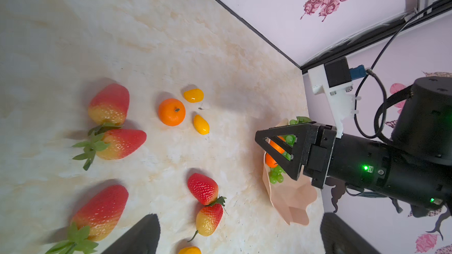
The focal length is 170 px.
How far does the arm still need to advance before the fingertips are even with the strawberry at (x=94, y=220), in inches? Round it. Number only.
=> 2
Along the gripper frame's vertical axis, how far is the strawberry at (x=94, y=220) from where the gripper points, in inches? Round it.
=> 3 down
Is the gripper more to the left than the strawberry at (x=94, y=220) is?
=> Nope
